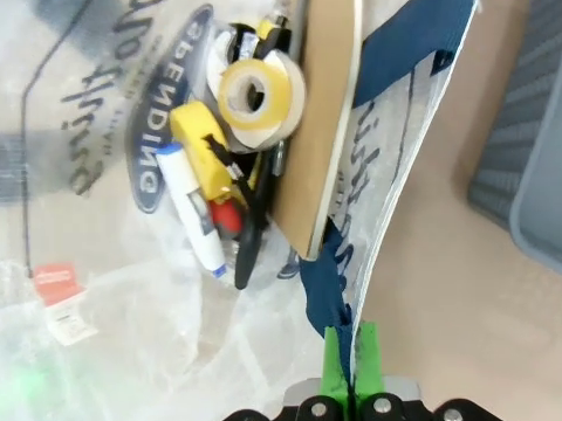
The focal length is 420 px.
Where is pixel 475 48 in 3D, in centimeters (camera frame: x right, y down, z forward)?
(16.9, -14.7, 32.9)

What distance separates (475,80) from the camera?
0.334m

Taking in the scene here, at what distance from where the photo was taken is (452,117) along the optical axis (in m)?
0.341

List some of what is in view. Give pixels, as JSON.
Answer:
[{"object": "yellow tape roll", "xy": [261, 92]}, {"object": "white marker", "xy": [192, 211]}, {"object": "brown board", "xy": [330, 105]}, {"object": "yellow packet", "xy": [199, 146]}]

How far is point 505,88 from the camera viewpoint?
330 mm

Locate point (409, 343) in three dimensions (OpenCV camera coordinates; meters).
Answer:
(0.119, 0.123, 0.370)

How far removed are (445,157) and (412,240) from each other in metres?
0.079

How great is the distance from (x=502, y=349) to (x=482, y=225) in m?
0.130

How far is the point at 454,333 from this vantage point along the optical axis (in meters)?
0.365

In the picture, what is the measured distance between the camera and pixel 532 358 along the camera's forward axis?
14.17 inches

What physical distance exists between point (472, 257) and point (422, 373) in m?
0.122

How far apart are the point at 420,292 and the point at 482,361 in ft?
0.337

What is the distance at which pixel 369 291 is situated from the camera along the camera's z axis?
368 mm

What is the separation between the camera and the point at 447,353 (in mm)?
368

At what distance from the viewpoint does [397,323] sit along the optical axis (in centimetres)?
36.9
